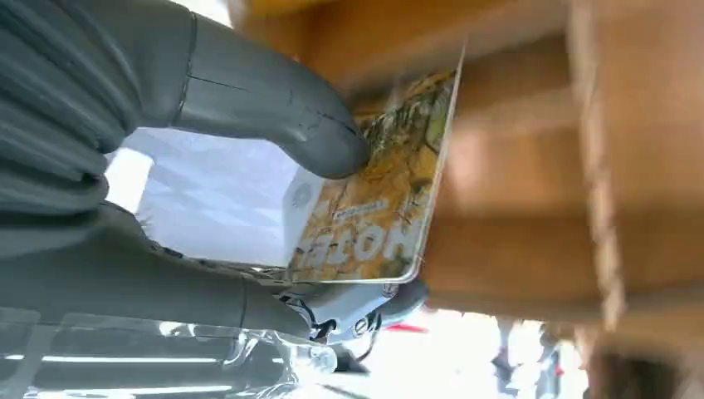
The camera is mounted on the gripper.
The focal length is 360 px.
From the camera's point of view, which is nearer: point (548,214) or point (674,327)?
a) point (674,327)
b) point (548,214)
Answer: a
Please determine how far apart point (457,199) and point (674,327) are.
a) 1.3 centimeters
b) 11.5 centimeters
c) 5.6 centimeters
d) 2.7 centimeters
Answer: b
Looking at this photo, what's the depth of point (572,309)?
a) 17.8 centimeters
b) 36.6 centimeters
Answer: a
